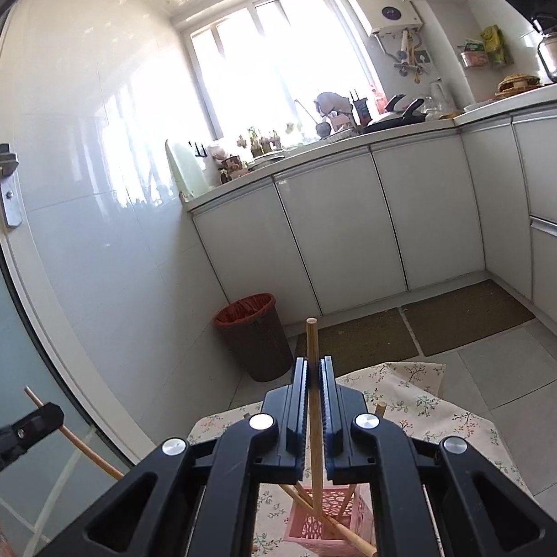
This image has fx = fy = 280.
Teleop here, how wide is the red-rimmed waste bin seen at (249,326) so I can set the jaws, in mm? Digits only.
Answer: 220
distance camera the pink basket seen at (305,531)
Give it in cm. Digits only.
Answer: 22.8
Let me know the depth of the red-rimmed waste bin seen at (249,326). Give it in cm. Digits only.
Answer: 98.1
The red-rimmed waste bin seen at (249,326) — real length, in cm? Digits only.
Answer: 36.5
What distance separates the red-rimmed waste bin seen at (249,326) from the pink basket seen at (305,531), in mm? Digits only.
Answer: 800
